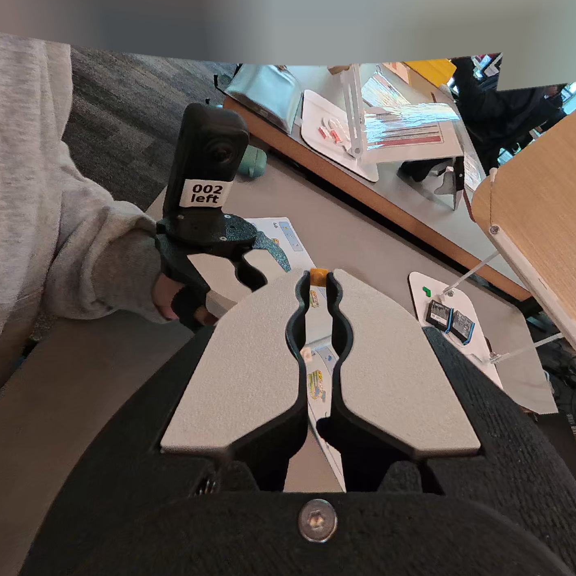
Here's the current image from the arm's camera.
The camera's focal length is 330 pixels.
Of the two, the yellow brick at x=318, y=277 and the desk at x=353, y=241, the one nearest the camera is the yellow brick.
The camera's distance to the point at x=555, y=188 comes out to 405 mm.
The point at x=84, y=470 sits 64 mm from the camera.
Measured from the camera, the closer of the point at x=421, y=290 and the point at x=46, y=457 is the point at x=46, y=457.
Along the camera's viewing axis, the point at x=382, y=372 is 78 mm out.
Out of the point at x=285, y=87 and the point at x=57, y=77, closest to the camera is the point at x=57, y=77.
